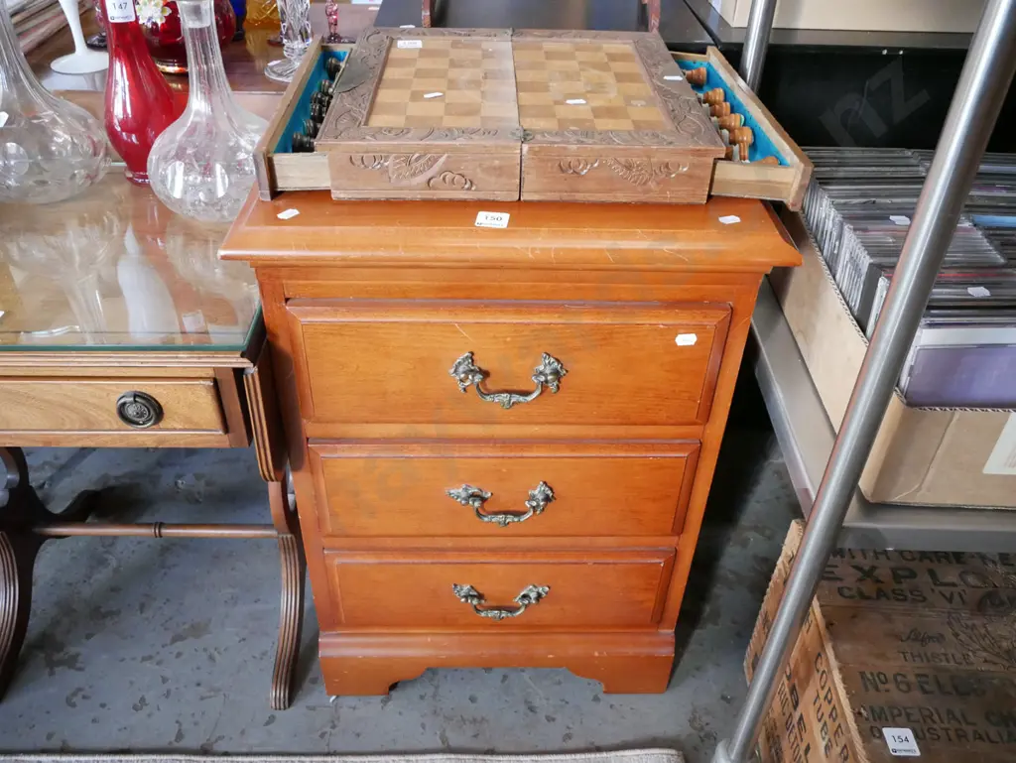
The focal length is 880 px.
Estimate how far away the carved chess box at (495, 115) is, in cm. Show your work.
Endpoints: (317, 136), (723, 141)
True span ≈ 43.3 cm
Apparent span = √((723 − 317)² + (141 − 136)²) = 406 px
Distance = focal length × true span ÷ apparent span = 880 × 43.3 ÷ 406 = 93.9 cm
